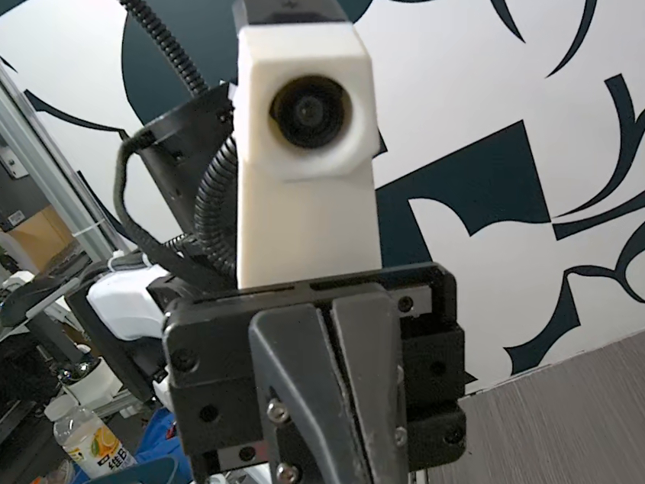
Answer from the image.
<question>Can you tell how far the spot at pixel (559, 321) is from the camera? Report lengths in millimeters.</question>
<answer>roughly 707 millimeters</answer>
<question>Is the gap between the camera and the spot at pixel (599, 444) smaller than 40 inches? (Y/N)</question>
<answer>Y</answer>
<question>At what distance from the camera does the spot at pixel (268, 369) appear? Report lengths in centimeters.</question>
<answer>roughly 14.6 centimeters</answer>
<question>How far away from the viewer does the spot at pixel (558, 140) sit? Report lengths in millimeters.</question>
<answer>roughly 622 millimeters</answer>
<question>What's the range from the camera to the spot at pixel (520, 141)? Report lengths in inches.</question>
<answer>roughly 24.8 inches</answer>
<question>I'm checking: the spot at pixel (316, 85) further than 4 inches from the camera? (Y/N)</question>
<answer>Y</answer>
